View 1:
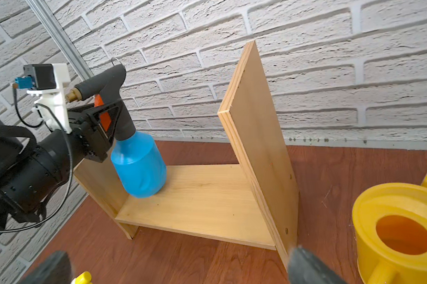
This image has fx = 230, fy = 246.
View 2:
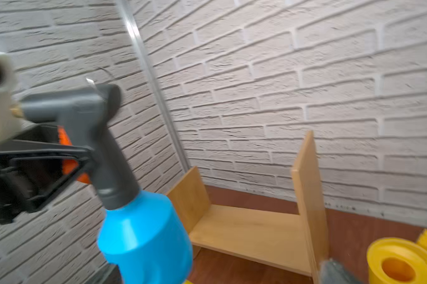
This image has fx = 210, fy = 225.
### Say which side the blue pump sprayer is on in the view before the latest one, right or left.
Left

